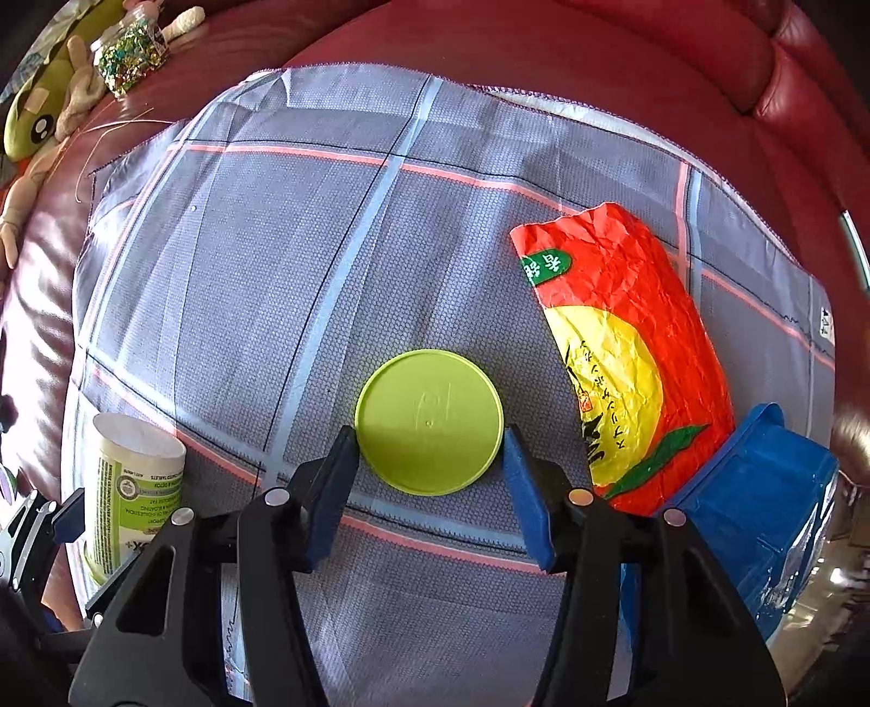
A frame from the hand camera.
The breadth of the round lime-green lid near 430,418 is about 5.4 cm.
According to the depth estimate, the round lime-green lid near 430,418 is 11.8 cm from the camera.
